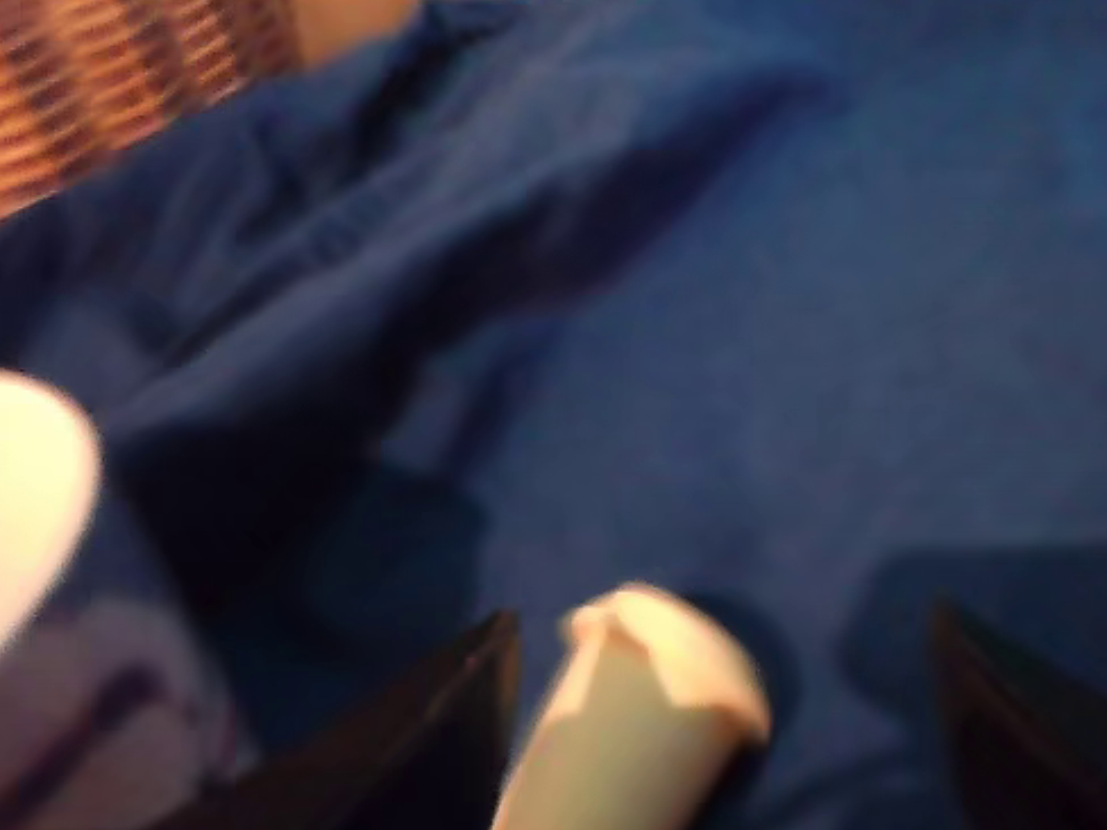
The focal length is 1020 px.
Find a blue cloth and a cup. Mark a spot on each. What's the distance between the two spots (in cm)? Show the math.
Blue cloth: pixel (815, 273), depth ~ 28.1 cm
Cup: pixel (654, 704), depth ~ 15.6 cm
Difference across the image ~ 9.3 cm
Depth difference = 28.1 - 15.6 = 12.5 cm
Straight-line distance = sqrt(difference across the image**2 + depth difference**2) = sqrt(9.3**2 + 12.5**2) = 15.6 cm
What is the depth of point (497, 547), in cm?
21.5
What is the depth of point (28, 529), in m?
0.127
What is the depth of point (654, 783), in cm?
15.3
